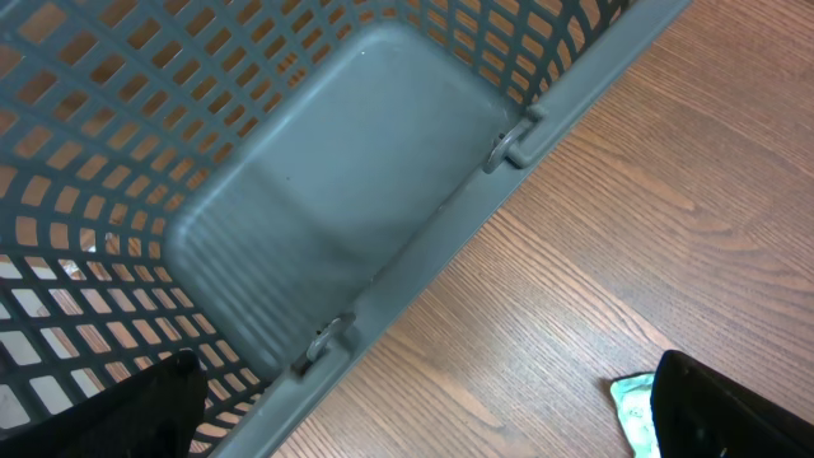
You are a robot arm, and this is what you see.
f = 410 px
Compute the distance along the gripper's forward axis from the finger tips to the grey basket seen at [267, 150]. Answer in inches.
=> 14.6 inches
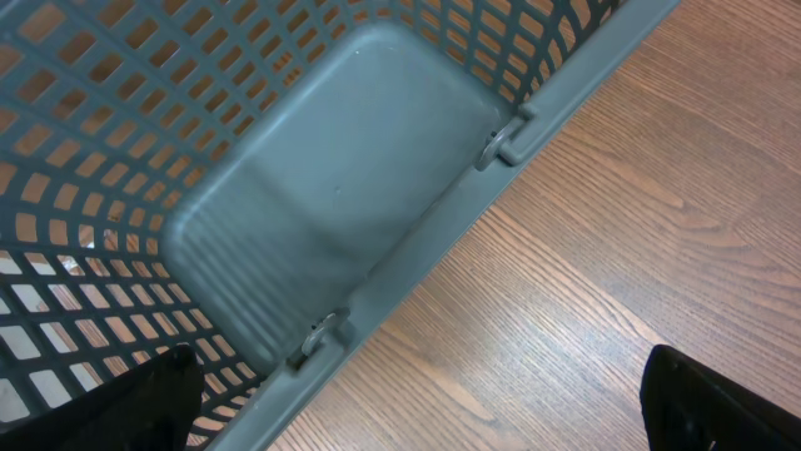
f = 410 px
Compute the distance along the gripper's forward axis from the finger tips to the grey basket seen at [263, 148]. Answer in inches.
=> 14.6 inches
